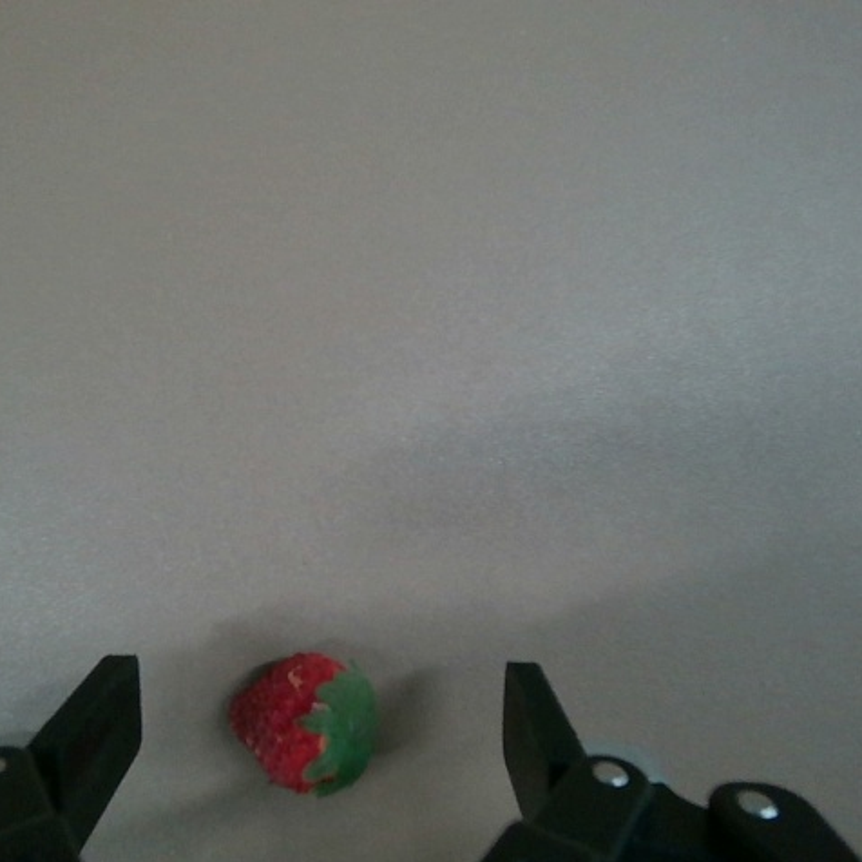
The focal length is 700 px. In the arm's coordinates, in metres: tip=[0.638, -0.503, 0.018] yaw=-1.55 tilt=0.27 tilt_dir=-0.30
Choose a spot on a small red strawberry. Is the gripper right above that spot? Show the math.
Small red strawberry: at (303, 721)
Going straight down, the gripper lands at: (321, 706)
Gap right in the image: about -0.004 m
Gap up in the image: about -0.003 m
Image right, in the arm's axes = (cos(yaw), sin(yaw)) = (cos(-1.55), sin(-1.55)) = (0.021, -1.000)
Image up, in the arm's axes = (-sin(yaw), cos(yaw)) = (1.000, 0.021)
Move = gap right * image right + gap up * image up = -0.004 * (0.021, -1.000) + (-0.003) * (1.000, 0.021) = (-0.003, 0.004) m
Goal = tip + move = (0.638, -0.503) + (-0.003, 0.004) = (0.635, -0.499) m
Distance to move = sqrt((-0.003)^2 + 0.004^2) = 0.005 m
Lined up (within 0.02 m)? 0.005 < 0.02, so yes
